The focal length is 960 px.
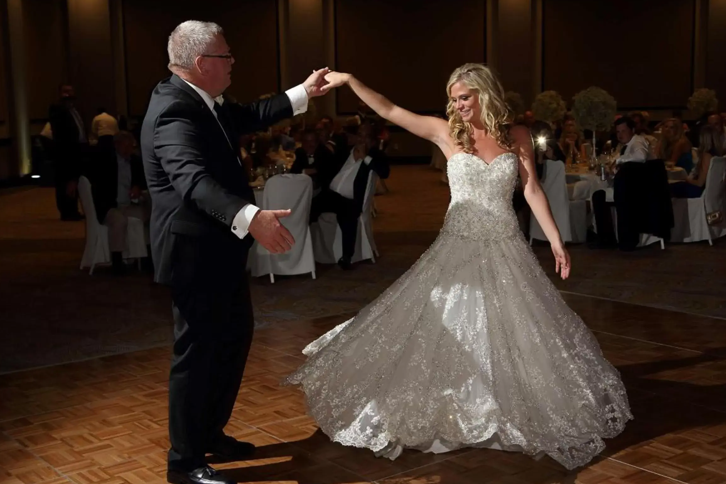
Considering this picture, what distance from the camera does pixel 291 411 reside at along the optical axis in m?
4.12

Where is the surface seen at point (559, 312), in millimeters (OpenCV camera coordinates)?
(787, 283, 3816)

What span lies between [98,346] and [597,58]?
14290mm

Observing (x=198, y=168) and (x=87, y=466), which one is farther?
(x=87, y=466)

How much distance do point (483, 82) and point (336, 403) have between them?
4.55 feet

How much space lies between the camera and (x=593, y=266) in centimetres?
748

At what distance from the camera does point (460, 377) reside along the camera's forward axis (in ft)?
11.8

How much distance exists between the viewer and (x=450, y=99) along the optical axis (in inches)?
152

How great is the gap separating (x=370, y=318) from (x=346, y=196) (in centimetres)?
369

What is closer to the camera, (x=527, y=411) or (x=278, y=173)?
(x=527, y=411)

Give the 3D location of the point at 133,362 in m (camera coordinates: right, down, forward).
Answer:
(-1.18, 0.62, 4.97)

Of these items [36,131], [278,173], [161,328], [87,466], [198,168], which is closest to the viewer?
[198,168]

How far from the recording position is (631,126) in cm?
826

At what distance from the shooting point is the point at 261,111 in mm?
3592

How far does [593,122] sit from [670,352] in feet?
14.5

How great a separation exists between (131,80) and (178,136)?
50.7 feet

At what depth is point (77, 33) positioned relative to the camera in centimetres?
1725

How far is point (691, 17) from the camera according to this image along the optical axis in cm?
1759

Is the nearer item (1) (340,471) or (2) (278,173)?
(1) (340,471)

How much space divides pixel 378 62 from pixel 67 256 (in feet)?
34.7

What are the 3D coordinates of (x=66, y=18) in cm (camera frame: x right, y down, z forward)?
(-535, -402, 1750)

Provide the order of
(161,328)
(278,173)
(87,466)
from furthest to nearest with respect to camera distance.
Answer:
(278,173) > (161,328) > (87,466)

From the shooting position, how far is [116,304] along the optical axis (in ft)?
21.1
